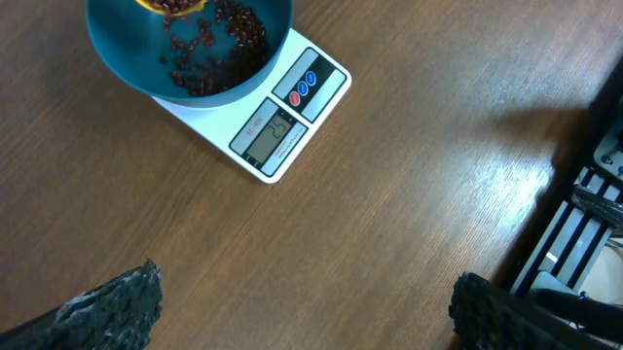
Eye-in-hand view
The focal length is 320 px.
Operator: how far left or right do the fingers have to go to be in line with the white scale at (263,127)
Answer in inches. Say it as you would aloud.
Robot: Left by two inches.
Operator: How far forward along the gripper's axis does the white scale sit relative to the gripper's fingertips? Answer in inches. Say it as you would aloud.
Robot: Ten inches.
